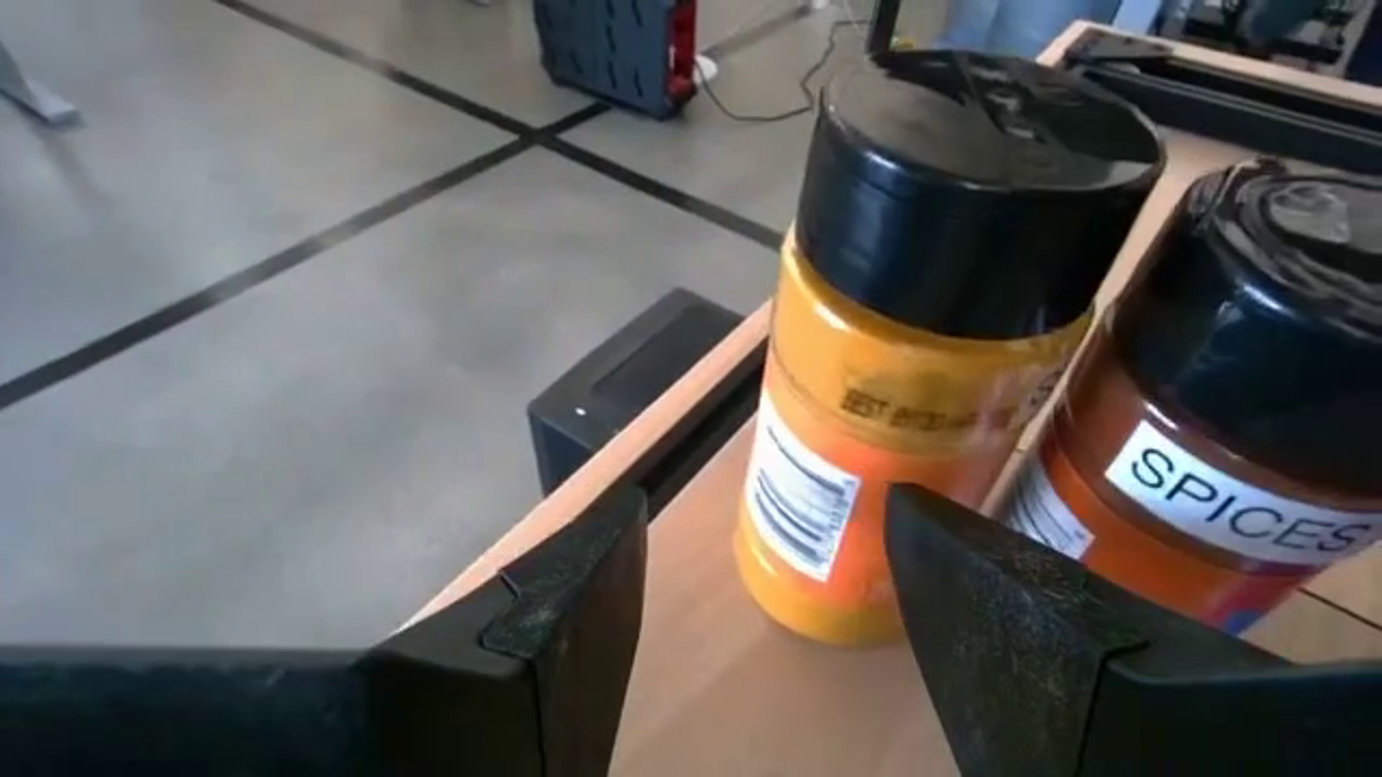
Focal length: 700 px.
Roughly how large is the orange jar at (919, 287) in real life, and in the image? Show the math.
Actual size ≈ 11.4 cm
Edge pixels: (771, 615), (1022, 61)
Apparent size = √((1022 − 771)² + (615 − 61)²) = 608 px
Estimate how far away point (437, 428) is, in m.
1.302
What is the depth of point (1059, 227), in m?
0.083
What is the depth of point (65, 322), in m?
1.452
